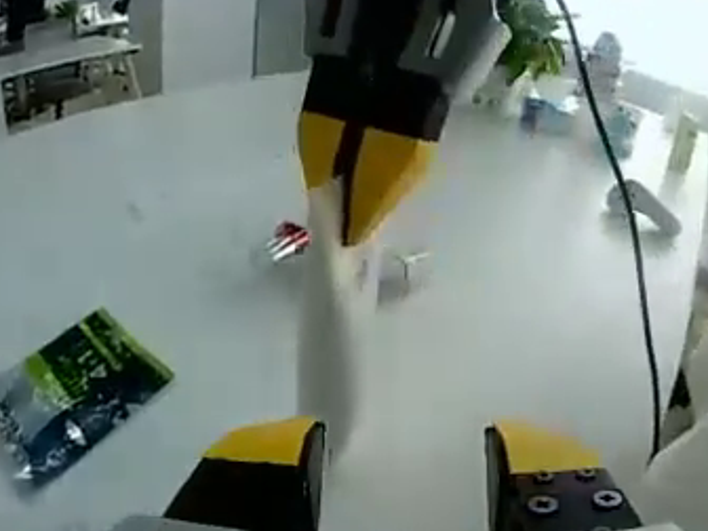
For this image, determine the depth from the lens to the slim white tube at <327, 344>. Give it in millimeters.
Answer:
The depth is 188 millimeters.
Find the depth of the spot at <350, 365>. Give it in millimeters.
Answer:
The camera is 202 millimeters from the spot at <350, 365>.
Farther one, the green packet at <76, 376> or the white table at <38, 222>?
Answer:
The white table.
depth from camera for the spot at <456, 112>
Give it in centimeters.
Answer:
Roughly 97.6 centimeters.
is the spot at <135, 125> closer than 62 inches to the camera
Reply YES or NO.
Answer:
YES
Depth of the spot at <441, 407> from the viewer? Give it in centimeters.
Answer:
About 31.2 centimeters.
